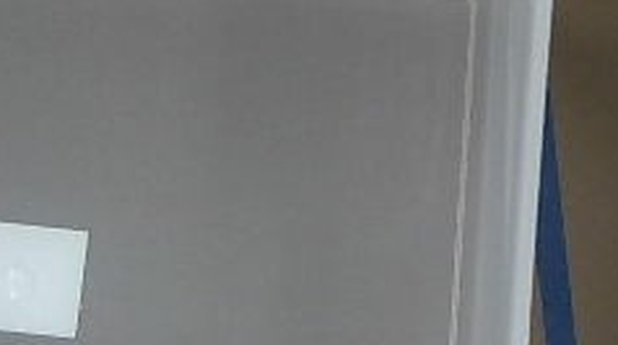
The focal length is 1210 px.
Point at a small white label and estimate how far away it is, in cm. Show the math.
Pixel: (14, 278)
Opposite edges: (7, 329), (20, 224)
Size in pixels = sqrt((20 - 7)**2 + (329 - 224)**2) = 106 px
Real size ~ 3.5 cm
Depth = focal length * real size / size in pixels = 1210 * 3.5 / 106 = 40.0 cm
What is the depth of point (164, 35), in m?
0.396
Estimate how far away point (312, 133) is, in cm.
39.5
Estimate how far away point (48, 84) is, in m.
0.396
